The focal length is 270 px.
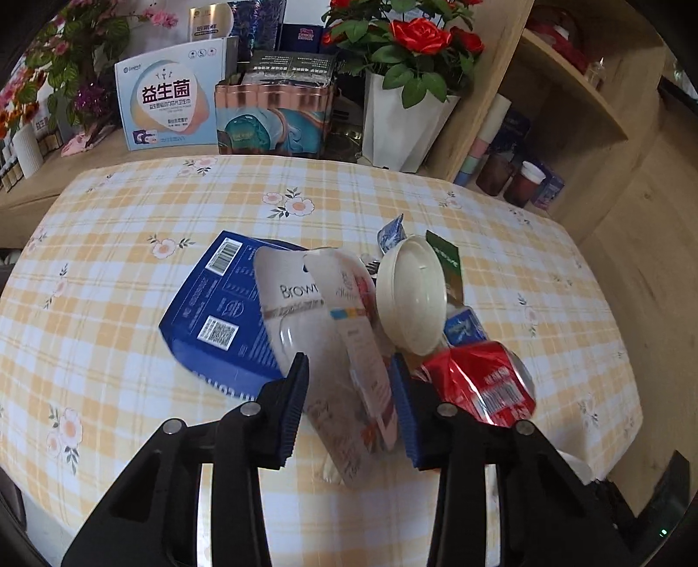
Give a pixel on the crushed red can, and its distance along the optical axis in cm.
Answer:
(484, 384), 16.8 cm

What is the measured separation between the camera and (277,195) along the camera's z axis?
0.339 m

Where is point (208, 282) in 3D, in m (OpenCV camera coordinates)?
(-0.113, -0.006, 0.198)

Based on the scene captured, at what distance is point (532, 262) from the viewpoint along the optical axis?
1.269 feet

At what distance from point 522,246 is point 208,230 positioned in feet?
1.639

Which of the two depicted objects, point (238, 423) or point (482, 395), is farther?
point (482, 395)

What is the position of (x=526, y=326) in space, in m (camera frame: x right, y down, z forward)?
(0.240, 0.049, 0.299)

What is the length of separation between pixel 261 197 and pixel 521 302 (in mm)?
387

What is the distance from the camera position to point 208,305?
189 mm

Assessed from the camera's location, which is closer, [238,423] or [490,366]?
[238,423]

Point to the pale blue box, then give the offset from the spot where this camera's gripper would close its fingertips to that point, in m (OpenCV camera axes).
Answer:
(168, 102), offset (-0.358, -0.410, 0.217)

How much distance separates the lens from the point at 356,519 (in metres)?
0.151

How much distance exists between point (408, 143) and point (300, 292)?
1.313 feet

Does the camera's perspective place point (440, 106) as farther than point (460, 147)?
No

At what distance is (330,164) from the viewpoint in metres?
0.410

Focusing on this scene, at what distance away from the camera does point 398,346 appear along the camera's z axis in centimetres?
19.7

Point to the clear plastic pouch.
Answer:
(330, 349)

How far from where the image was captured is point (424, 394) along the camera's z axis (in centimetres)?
9.1

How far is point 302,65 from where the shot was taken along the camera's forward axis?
1.304 feet

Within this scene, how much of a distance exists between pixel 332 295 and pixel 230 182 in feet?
0.979
